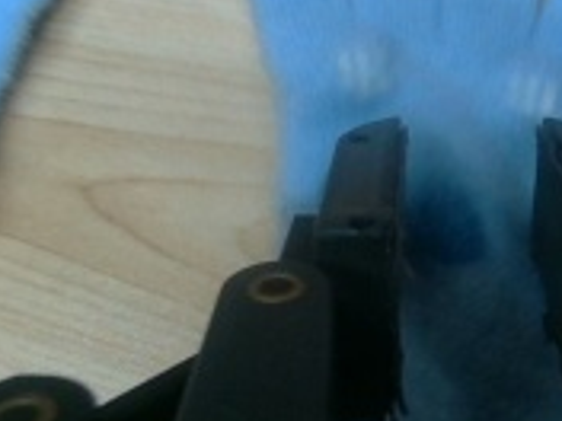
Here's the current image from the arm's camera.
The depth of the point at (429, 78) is 11 centimetres.
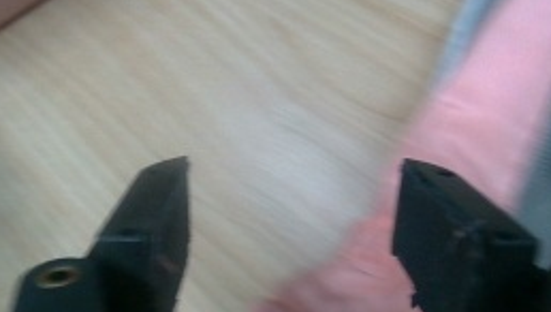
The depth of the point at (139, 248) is 7 centimetres.
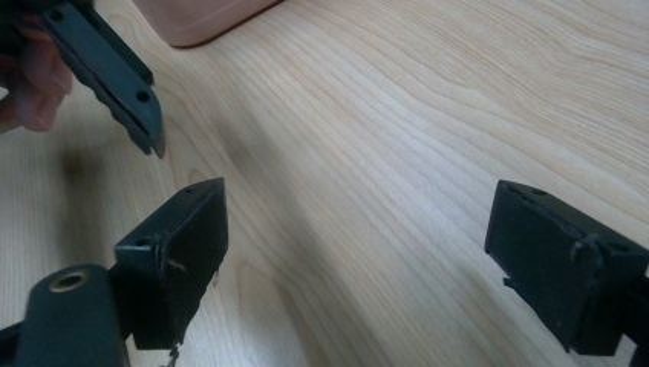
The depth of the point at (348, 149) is 15 centimetres.
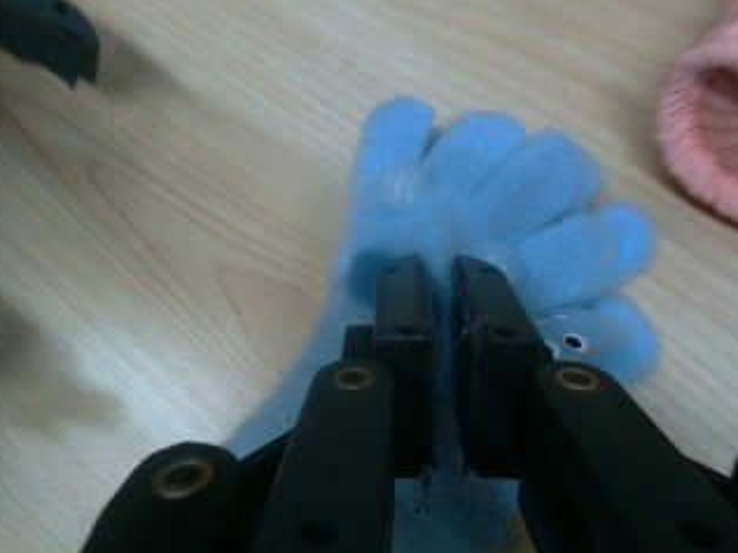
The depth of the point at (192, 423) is 14 centimetres.
